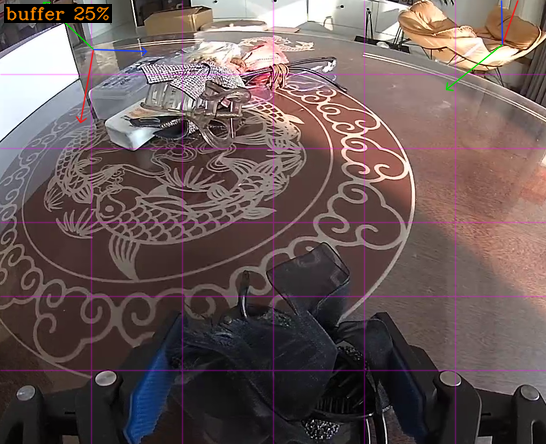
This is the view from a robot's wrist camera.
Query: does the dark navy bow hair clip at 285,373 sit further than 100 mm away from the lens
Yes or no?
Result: no
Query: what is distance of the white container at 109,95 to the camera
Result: 227 mm
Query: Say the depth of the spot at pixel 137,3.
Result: 2525 mm
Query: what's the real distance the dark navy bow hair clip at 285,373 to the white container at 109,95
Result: 263 mm
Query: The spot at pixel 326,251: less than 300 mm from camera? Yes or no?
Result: yes
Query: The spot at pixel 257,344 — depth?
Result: 91 mm
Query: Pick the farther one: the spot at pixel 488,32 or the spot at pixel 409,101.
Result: the spot at pixel 488,32
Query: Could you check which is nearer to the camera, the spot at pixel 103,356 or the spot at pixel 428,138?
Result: the spot at pixel 103,356
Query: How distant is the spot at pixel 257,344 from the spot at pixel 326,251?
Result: 69 mm
